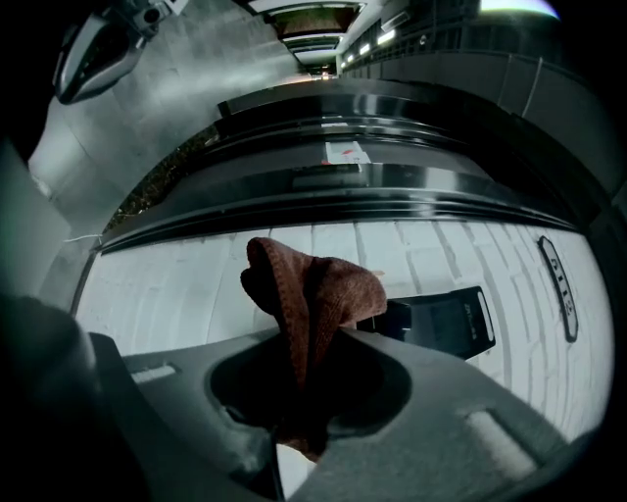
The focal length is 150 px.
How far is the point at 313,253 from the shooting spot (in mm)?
188

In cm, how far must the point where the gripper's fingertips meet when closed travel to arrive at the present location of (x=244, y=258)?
13.3

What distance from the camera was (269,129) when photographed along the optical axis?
3.238 ft

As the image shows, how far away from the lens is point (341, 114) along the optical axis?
1.44m

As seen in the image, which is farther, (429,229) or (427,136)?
(427,136)

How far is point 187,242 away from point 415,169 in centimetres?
42.9

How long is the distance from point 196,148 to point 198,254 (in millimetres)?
2038

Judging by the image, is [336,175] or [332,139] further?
[332,139]

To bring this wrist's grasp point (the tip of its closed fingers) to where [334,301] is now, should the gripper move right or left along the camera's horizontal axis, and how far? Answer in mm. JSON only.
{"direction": "right", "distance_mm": 20}

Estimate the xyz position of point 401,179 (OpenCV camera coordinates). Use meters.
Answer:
(0.129, -0.103, 0.189)

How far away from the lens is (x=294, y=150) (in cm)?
86.1

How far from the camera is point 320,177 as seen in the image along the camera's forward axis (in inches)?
8.18

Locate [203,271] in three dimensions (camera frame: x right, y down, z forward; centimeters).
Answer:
(-16.7, 3.2, 19.2)

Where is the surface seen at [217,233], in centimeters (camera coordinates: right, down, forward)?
(-16.6, -2.7, 22.6)

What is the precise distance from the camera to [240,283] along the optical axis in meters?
0.18

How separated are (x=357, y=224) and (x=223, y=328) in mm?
220

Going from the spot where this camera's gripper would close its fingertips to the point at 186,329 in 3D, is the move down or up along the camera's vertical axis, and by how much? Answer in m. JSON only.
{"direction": "down", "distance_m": 0.054}

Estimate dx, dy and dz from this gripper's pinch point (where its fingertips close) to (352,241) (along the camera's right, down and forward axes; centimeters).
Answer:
(5.7, -6.4, 8.4)

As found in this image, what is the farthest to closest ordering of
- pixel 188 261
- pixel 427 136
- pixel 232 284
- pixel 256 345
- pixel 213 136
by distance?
pixel 213 136
pixel 427 136
pixel 188 261
pixel 232 284
pixel 256 345

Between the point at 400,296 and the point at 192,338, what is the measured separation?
0.851ft

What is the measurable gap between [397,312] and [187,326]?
253 mm

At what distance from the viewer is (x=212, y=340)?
0.461ft

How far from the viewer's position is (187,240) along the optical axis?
232mm

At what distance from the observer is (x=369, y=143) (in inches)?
32.57

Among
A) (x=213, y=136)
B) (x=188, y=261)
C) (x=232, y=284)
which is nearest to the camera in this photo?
(x=232, y=284)

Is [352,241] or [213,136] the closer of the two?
[352,241]

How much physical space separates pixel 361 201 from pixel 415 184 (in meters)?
0.09
